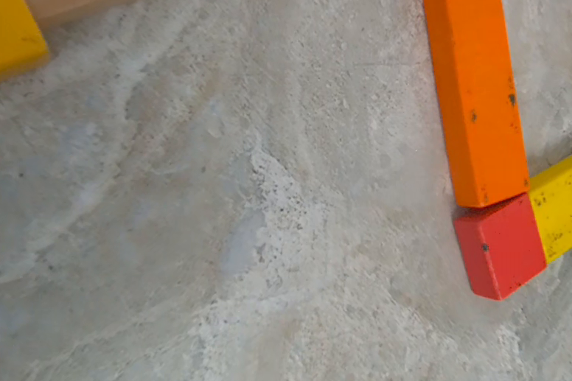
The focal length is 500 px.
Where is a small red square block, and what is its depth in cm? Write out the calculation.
Pixel: (500, 246)
Endpoints: (490, 206), (514, 291)
Size in the image = sqrt((514 - 490)^2 + (291 - 206)^2) = 88 px
Real size: about 3.3 cm
Depth = focal length * real size / size in the image = 500 * 3.3 / 88 = 18.8 cm
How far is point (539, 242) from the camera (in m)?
0.200
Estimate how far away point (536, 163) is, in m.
0.223
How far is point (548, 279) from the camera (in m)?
0.223
